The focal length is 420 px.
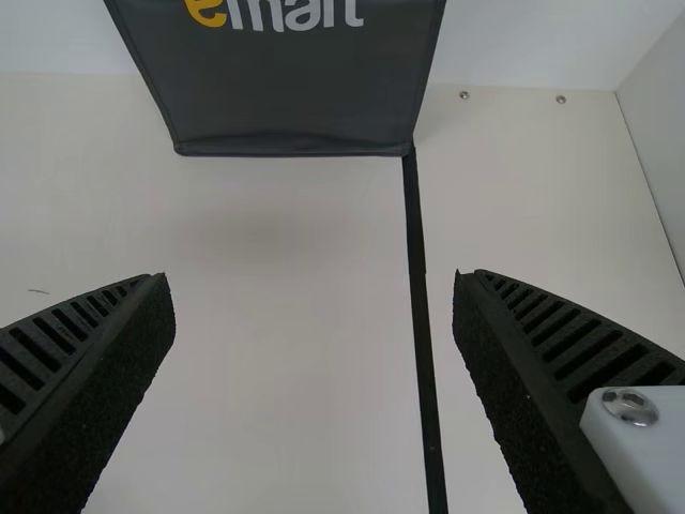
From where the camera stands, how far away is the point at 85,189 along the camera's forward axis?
0.499 m

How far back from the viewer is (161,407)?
1.314 feet

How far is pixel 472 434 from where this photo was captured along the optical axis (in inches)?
15.91

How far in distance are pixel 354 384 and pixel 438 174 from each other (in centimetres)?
28.0

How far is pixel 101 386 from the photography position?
0.079 m

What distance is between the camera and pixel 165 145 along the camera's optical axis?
531 millimetres

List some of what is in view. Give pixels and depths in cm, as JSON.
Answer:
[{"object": "grey bag", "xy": [289, 96], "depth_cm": 43.9}]

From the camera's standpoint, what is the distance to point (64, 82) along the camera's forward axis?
56.7 cm

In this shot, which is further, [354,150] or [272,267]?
[354,150]

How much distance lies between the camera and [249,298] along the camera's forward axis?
45.1cm

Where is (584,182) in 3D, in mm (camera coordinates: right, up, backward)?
(312, 95, -538)

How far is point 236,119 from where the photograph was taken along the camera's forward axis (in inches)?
18.62

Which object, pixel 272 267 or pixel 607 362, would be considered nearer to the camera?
pixel 607 362

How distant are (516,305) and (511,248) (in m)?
0.424

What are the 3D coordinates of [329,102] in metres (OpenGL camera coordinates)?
(-0.015, 0.166, -0.451)

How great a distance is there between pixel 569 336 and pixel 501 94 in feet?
1.955

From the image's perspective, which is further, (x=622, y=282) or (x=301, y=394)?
(x=622, y=282)

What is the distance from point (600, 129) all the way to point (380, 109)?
33.4cm
